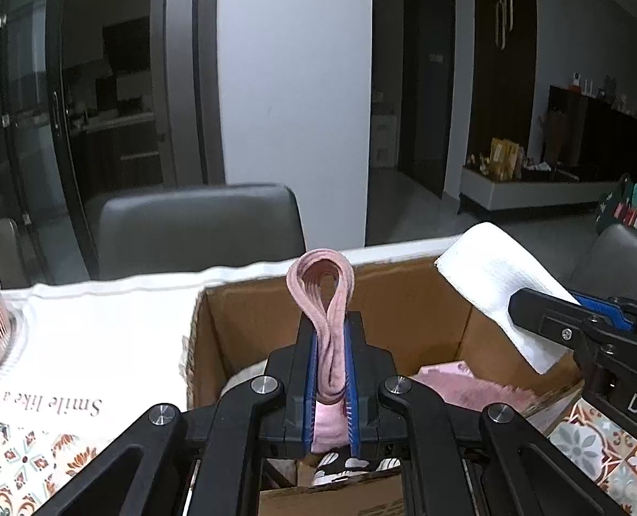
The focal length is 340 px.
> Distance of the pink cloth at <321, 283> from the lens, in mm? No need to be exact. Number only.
134
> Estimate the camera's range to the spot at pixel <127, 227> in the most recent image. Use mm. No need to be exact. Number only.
500
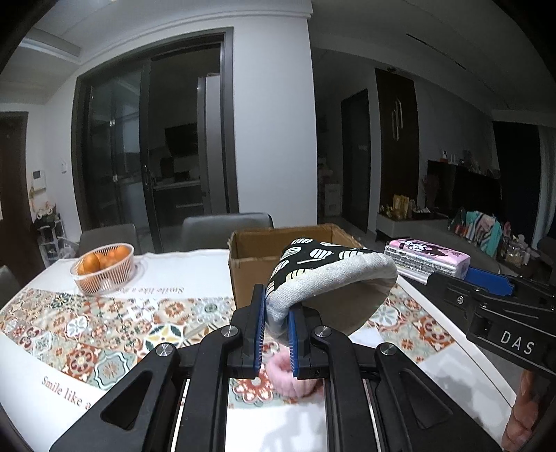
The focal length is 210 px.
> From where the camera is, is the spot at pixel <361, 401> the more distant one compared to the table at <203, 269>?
No
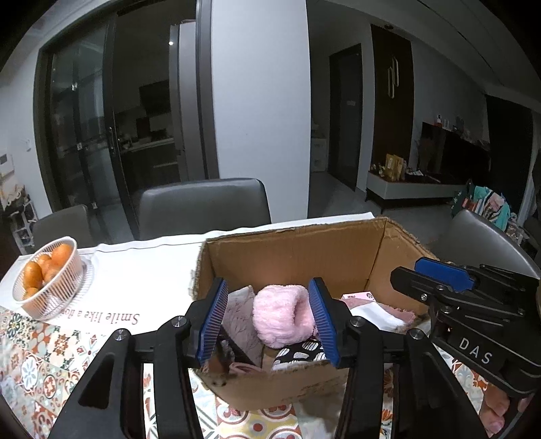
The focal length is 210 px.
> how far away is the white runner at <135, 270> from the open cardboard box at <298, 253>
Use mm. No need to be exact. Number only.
358
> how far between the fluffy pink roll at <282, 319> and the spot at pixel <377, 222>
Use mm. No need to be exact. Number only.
164
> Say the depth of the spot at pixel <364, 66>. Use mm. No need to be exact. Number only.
1711
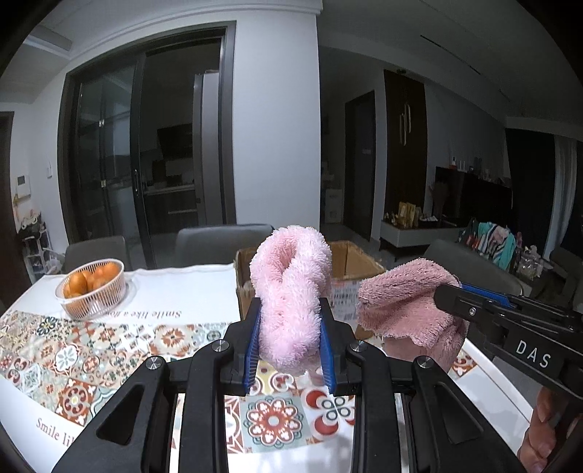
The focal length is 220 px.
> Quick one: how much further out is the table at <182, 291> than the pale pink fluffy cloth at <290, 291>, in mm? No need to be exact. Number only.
439
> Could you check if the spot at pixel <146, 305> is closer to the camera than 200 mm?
No
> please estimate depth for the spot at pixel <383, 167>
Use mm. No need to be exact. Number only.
2393
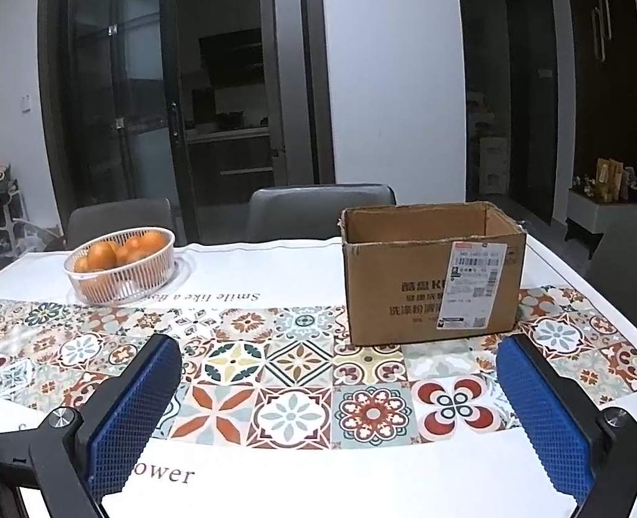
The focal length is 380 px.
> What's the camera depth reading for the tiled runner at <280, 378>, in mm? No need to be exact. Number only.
461
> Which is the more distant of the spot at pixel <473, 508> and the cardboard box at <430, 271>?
cardboard box at <430, 271>
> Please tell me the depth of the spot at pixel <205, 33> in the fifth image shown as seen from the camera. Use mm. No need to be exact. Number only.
3185
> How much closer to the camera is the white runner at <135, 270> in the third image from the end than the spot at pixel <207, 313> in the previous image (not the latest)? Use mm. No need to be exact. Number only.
91
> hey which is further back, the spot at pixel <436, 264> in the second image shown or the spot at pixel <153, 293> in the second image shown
spot at pixel <153, 293> in the second image shown
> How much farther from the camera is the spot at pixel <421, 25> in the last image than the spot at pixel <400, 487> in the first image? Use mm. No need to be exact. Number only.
1209
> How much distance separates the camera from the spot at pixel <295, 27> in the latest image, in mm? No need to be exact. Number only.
1497
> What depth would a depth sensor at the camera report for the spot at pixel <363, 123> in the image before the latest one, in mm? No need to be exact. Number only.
2650
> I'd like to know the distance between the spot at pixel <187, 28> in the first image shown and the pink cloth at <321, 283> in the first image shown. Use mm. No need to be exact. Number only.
1349
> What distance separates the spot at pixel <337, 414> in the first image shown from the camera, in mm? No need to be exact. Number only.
203
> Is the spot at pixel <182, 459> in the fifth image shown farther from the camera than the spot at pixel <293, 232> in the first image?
No
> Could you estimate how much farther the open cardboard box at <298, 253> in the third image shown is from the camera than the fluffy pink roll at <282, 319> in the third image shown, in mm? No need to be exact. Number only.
41
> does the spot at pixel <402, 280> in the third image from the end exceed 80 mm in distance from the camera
Yes
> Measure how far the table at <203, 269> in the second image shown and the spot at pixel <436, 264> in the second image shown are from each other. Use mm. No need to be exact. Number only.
596
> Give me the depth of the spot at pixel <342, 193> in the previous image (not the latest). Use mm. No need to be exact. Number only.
3570
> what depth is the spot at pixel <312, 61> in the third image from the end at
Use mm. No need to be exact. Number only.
2563
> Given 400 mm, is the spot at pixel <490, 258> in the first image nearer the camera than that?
Yes
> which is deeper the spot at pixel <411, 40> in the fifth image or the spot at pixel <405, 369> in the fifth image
spot at pixel <411, 40> in the fifth image
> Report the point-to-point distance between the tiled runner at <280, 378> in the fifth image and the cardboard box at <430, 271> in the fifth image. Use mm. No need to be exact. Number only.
227
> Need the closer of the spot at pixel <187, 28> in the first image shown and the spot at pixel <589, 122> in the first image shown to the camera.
spot at pixel <187, 28> in the first image shown
